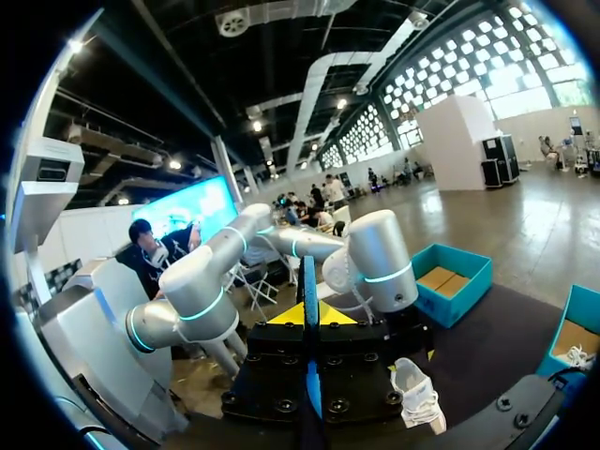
I'd like to know which is nearer the camera: the spot at pixel (309, 138) or the spot at pixel (167, 165).
Answer: the spot at pixel (167, 165)
How far into the scene is the spot at pixel (456, 353), counting from the camera?
Answer: 1.3 ft
Camera distance of the spot at pixel (400, 97)?
Answer: 19.0 ft
How far back from the lens is the spot at pixel (276, 155)?
Answer: 25.7 ft
The spot at pixel (411, 187) is how far from the camera?
Answer: 22.5 ft
Camera distance of the spot at pixel (432, 220)?
Answer: 11.3 ft
